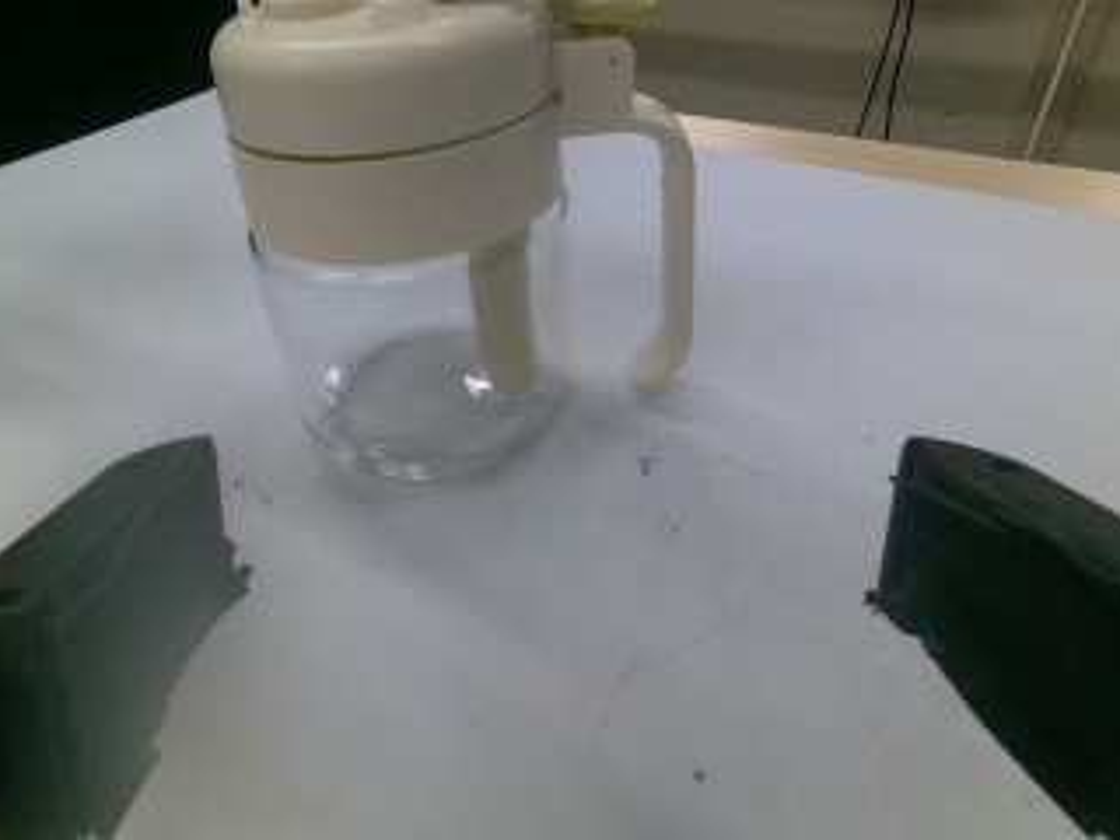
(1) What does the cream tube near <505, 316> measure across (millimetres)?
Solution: ~15 millimetres
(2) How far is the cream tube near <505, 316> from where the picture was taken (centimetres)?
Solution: ~18.8 centimetres
